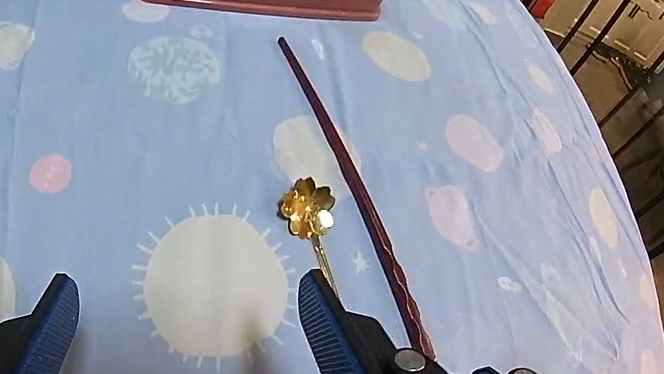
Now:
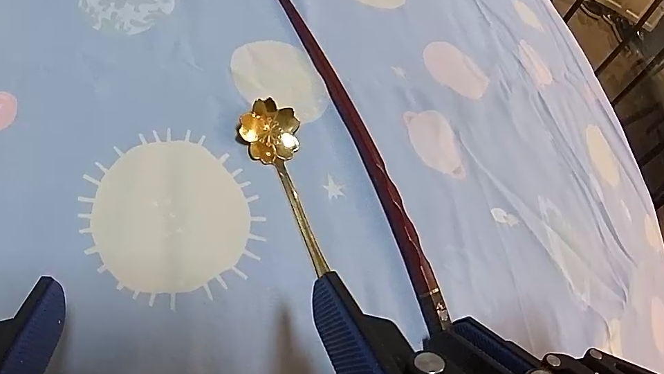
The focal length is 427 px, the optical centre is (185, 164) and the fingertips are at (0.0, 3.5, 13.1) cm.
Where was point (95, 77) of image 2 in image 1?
[144, 145]
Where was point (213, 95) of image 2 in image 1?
[256, 170]
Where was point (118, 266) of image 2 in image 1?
[169, 332]
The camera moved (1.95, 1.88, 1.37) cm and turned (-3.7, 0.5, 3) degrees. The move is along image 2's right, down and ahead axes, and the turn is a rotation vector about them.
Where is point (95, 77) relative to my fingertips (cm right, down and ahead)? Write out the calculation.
In image 1: (144, 145)
Lens distortion: too large to triangulate
Depth by eye ≈ 18.7 cm
Right of the camera ≈ -4.1 cm
Down from the camera ≈ -3.9 cm
Offset = (right, down, depth) − fingertips = (-4.1, -3.9, 18.7) − (0.0, 3.5, 13.1) = (-4.1, -7.4, 5.6) cm
Is that point where the fingertips would close? no
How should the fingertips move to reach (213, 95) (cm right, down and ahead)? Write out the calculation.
In image 1: (256, 170)
Lens distortion: small
With the camera's turn undone = (256, 170) rotated by (3.7, -0.5, -3) degrees = (252, 139)
Shift in y = 139 − 95 = 44 px
Pixels from centre = 139 − 164 = -25 px
Depth = (focal length × move down − pixels from centre × move ahead) ÷ shift = (427 × 1.88 − (-25) × 1.37) ÷ 44 = (802.76 − (-34.25)) ÷ 44 = 837.01 ÷ 44 = 19.0 cm
Right of the camera = (x − centre x) × depth ÷ focal length = (213 − 185) × 19.0 ÷ 427 = 1.2 cm
Down from the camera = (y − centre y) × depth ÷ focal length = (95 − 164) × 19.0 ÷ 427 = -3.1 cm
Offset = (right, down, depth) − fingertips = (1.2, -3.1, 19.0) − (0.0, 3.5, 13.1) = (1.2, -6.6, 5.9) cm
Is that point where the fingertips would close? no
